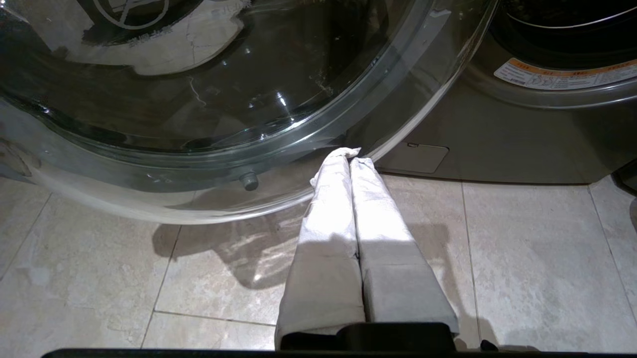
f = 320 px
### Range to pixel (21, 217)? A rough figure will do.
~30 inches

### What's the depth to pixel (502, 224)? A rough figure will do.
~31 inches

### At what distance from the camera does pixel (434, 250) appear? A rough figure will do.
~29 inches

### How far away from the viewer does pixel (437, 257) sit? A rough figure will do.
~29 inches

